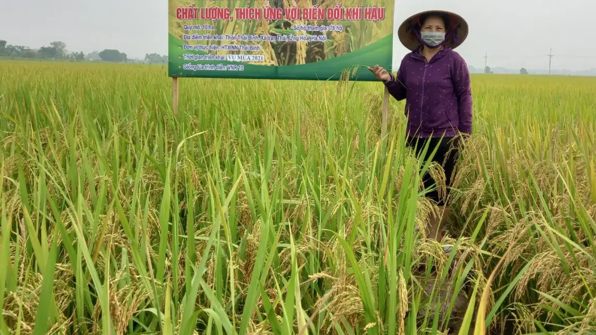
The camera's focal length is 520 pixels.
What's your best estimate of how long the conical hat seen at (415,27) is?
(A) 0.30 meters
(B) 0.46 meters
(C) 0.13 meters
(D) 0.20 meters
B
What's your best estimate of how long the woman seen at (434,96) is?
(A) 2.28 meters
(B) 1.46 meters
B
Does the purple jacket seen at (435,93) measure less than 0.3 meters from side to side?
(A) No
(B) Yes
A
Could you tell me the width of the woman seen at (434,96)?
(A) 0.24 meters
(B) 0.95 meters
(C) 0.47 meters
C
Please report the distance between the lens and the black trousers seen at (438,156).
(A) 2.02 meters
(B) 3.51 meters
B
